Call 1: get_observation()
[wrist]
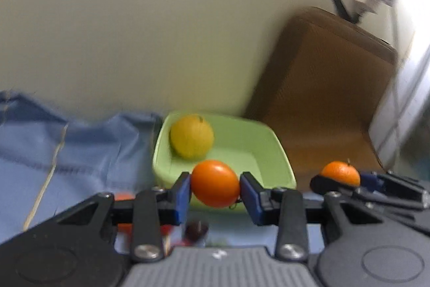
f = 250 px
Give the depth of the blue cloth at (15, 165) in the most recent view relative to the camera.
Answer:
It's roughly 23.6 cm from the lens.
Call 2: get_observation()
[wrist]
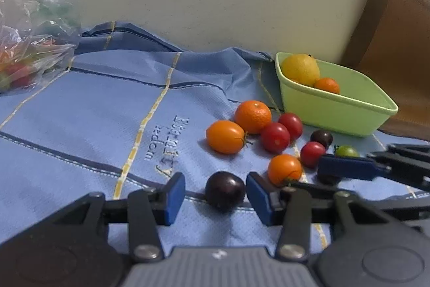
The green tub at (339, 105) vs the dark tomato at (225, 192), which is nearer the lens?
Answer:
The dark tomato is nearer.
